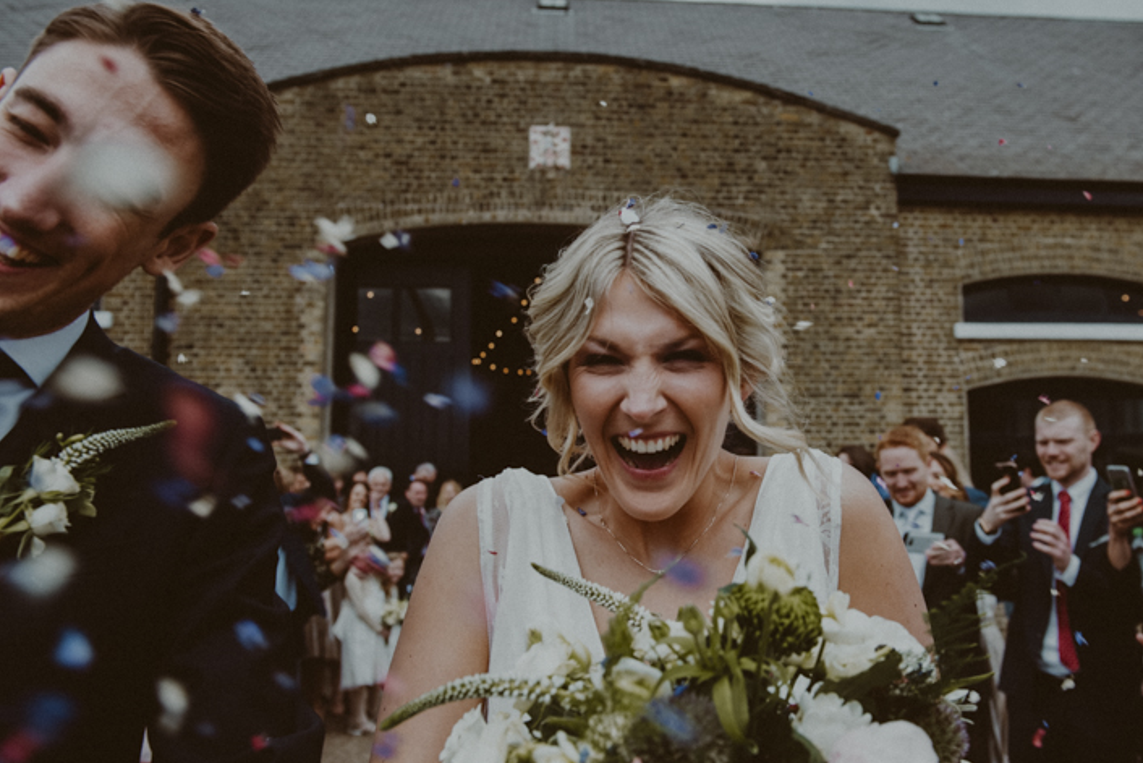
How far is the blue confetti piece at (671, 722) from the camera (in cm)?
94.9
